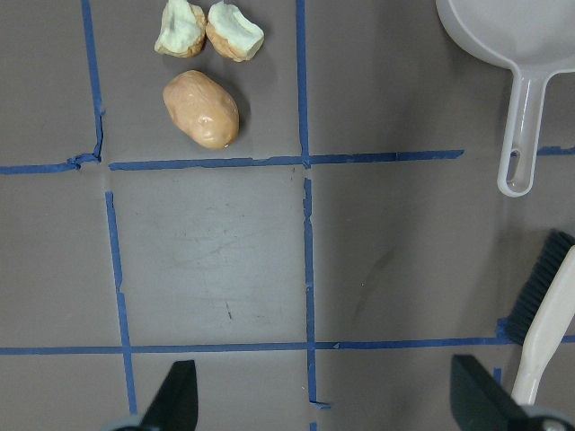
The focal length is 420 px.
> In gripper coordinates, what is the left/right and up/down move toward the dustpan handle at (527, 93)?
right by 8.7 inches, up by 5.9 inches
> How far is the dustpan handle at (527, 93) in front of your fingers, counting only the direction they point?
10.6 inches
